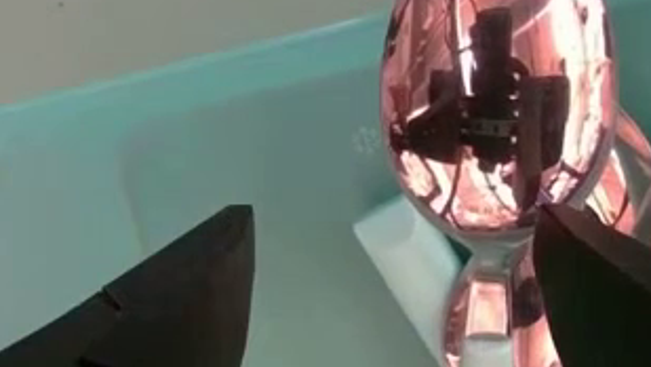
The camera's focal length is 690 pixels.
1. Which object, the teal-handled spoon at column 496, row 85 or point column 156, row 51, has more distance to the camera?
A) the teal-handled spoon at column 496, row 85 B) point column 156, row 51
B) point column 156, row 51
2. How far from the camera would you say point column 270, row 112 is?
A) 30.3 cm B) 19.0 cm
B) 19.0 cm
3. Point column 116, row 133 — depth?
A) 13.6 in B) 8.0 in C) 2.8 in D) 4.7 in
B) 8.0 in
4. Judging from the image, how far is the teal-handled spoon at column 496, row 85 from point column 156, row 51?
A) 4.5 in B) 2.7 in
A) 4.5 in
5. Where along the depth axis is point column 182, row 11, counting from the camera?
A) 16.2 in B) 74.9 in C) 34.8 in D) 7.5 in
D) 7.5 in
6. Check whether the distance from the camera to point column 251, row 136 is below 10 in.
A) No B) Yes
B) Yes
